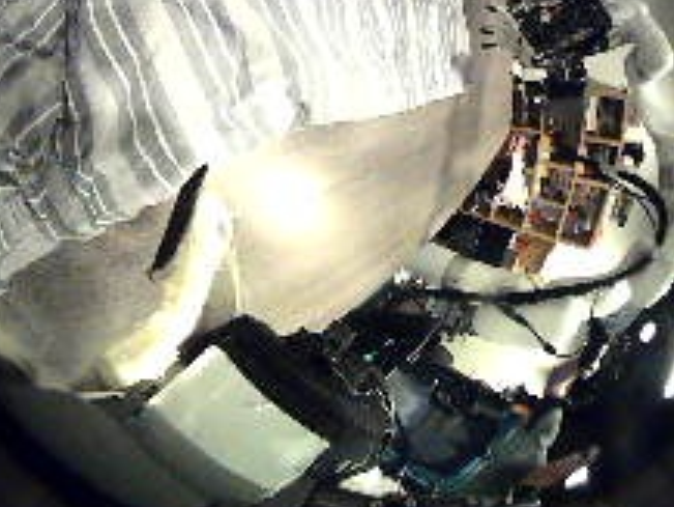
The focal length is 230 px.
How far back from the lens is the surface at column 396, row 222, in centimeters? approximately 37.0 centimeters
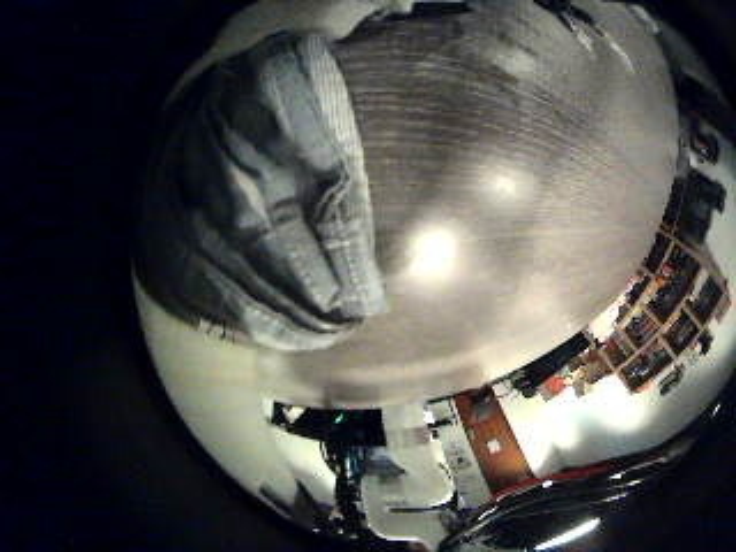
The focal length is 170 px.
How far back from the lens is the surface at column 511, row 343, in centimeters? approximately 15.7 centimeters
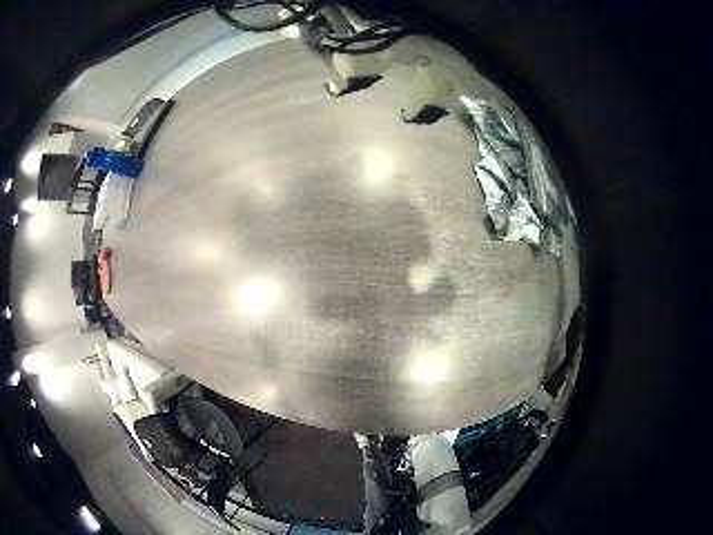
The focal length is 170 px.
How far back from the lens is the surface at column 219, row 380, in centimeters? approximately 26.9 centimeters
